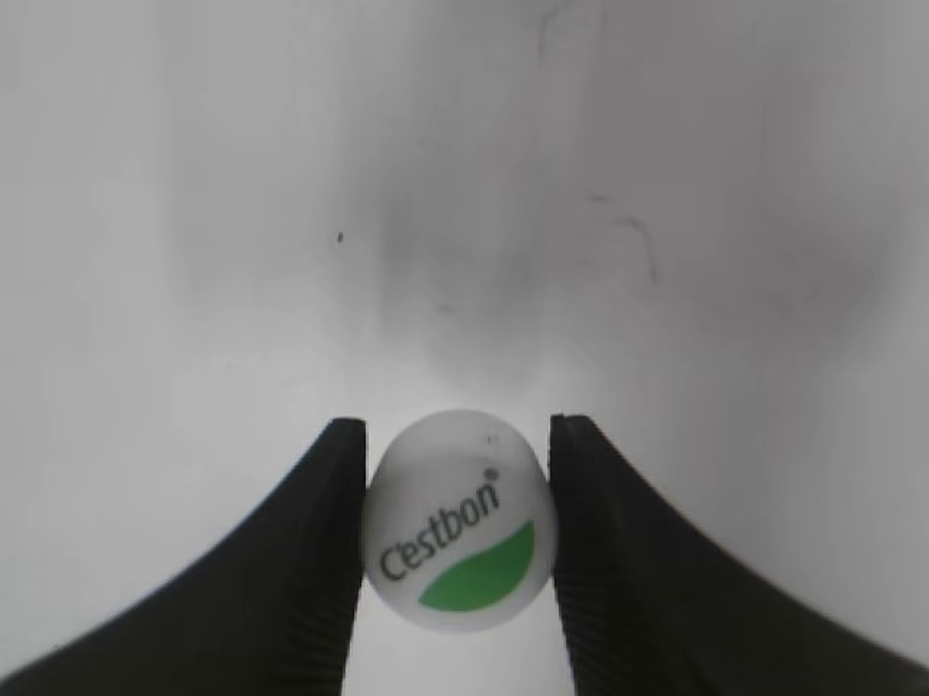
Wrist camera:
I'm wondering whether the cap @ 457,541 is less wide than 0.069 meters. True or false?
true
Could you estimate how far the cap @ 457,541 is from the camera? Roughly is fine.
About 0.10 meters.
